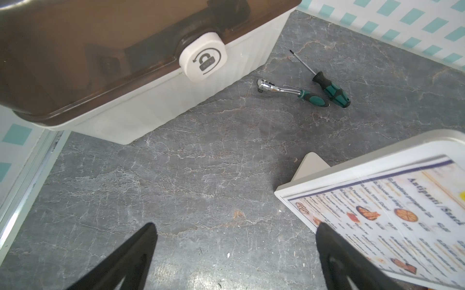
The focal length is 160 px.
Seen from the camera, would moving rightward make the gripper's sideways miss of the screwdriver at column 338, row 96 worse?
Answer: no
If the screwdriver at column 338, row 96 were pushed to the right in the image, would it end up nearer the photo's centre?
Answer: no
